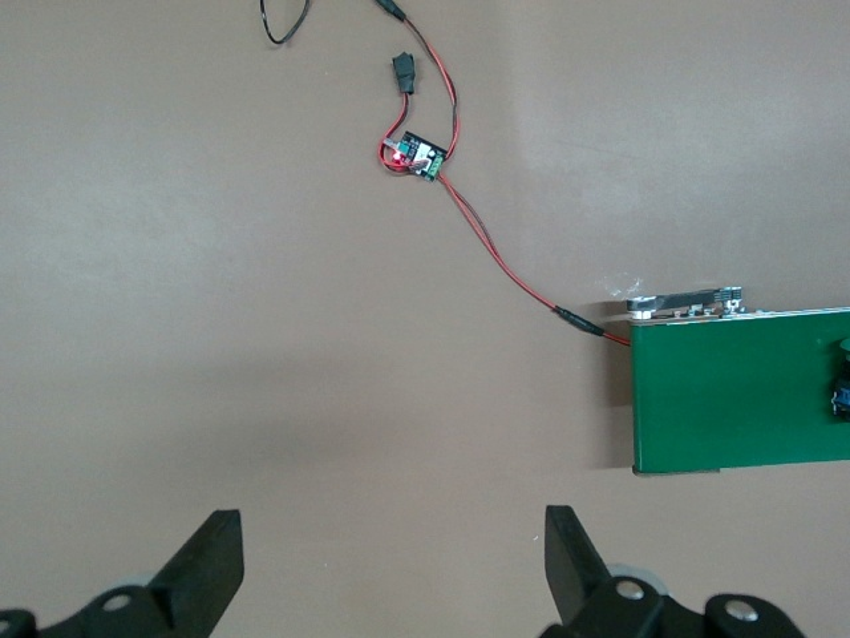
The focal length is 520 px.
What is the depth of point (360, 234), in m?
0.557
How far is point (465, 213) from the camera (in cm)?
55.1
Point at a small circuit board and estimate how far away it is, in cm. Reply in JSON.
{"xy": [423, 156], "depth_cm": 53.5}
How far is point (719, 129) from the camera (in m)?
0.531
